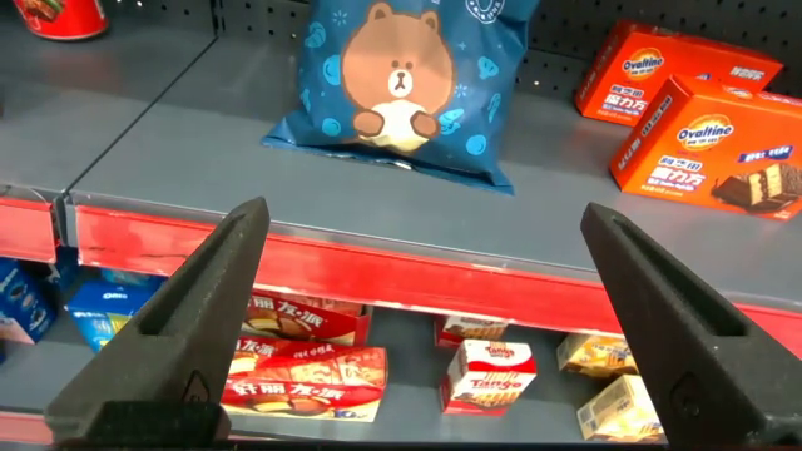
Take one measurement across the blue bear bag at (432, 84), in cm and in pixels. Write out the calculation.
Real span ≈ 16.7 cm
Opposite edges: (301, 66), (510, 95)
Span in the image = √((510 − 301)² + (95 − 66)²) = 211 px
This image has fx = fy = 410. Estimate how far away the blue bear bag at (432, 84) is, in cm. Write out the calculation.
Distance from the camera = focal length × real span ÷ span in the image = 410 × 16.7 ÷ 211 = 32.5 cm
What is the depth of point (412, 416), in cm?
61.2
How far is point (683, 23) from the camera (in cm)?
46.5
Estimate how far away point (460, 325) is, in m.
0.665
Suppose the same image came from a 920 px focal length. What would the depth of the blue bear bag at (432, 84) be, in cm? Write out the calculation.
Distance from the camera = focal length × real span ÷ span in the image = 920 × 16.7 ÷ 211 = 72.8 cm
